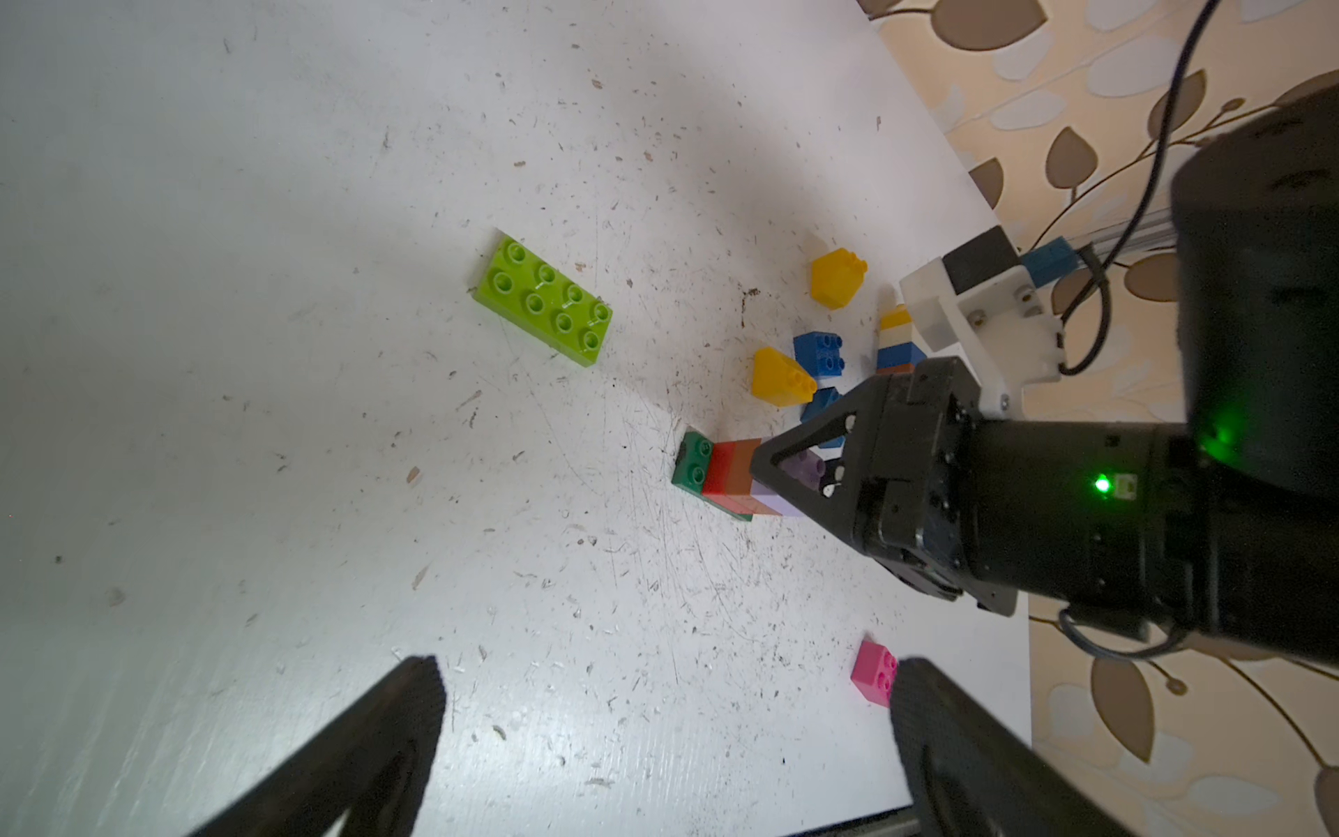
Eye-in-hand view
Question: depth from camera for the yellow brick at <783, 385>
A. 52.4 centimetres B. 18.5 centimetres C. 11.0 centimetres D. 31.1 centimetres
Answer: D

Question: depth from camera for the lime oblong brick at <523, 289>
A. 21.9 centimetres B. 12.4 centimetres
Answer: A

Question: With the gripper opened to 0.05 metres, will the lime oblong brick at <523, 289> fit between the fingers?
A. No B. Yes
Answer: B

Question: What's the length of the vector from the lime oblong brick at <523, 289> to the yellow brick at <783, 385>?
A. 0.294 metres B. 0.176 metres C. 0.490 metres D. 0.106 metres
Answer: B

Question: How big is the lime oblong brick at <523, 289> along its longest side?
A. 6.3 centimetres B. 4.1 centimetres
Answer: A

